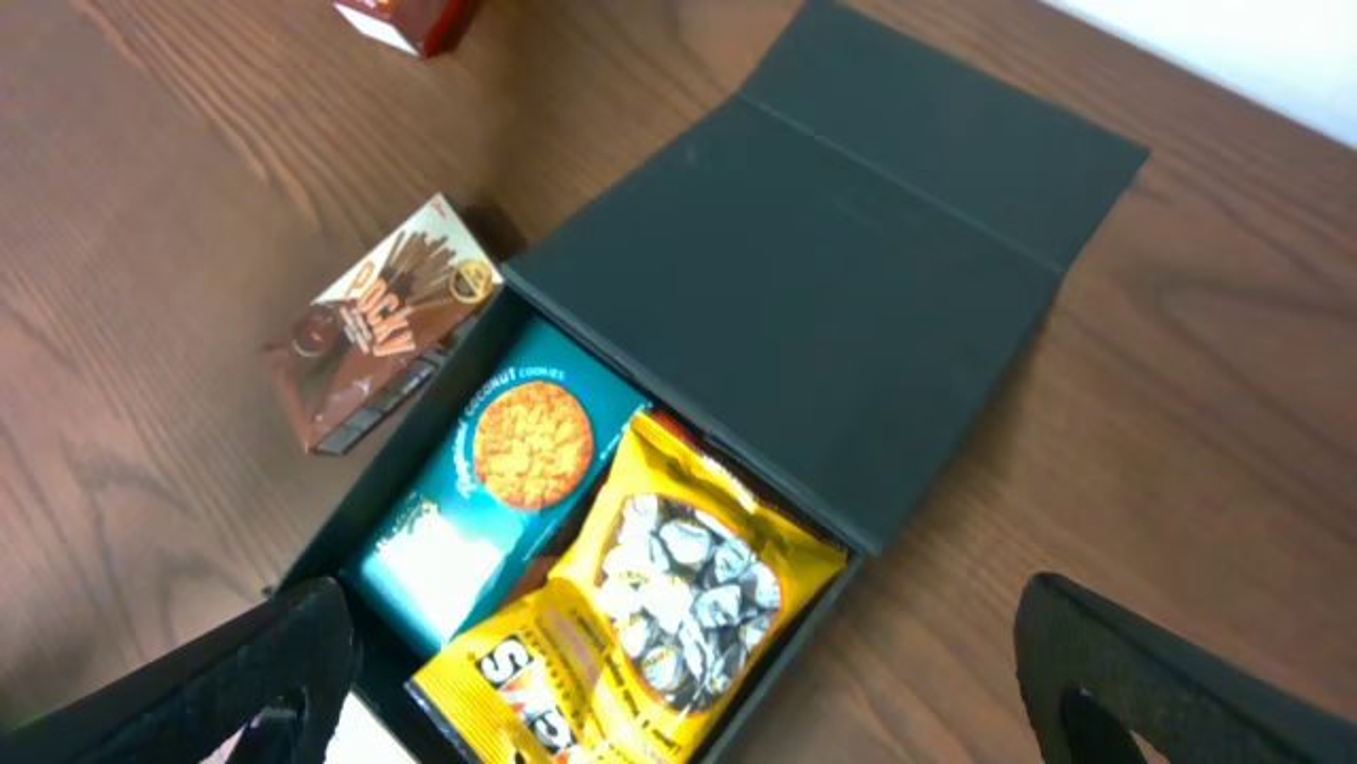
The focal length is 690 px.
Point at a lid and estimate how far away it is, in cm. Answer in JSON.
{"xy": [808, 272], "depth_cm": 32.2}
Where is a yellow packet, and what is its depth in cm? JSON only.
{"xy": [596, 675], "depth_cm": 29.1}
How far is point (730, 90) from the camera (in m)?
0.398
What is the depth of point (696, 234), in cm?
33.1
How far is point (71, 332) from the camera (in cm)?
47.2
